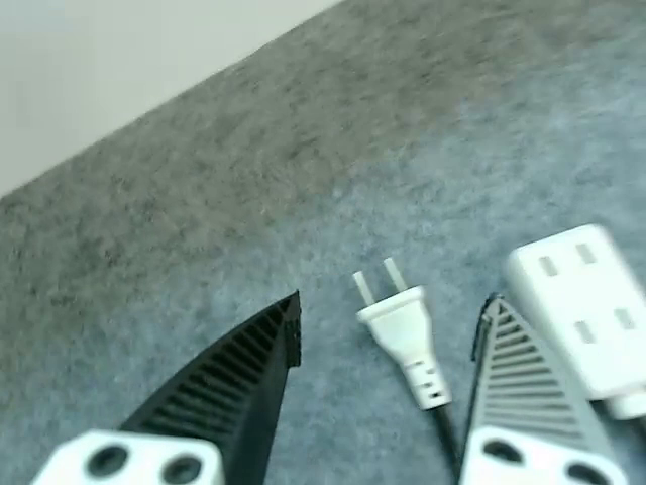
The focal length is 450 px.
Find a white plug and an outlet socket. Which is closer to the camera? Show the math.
White plug: pixel (403, 328), depth ≈ 15.9 cm
Outlet socket: pixel (591, 303), depth ≈ 13.8 cm
Comparison: 13.8 < 15.9
Closer to the camera: outlet socket
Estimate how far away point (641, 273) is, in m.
0.15
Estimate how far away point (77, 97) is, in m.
0.22
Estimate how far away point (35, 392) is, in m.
0.19
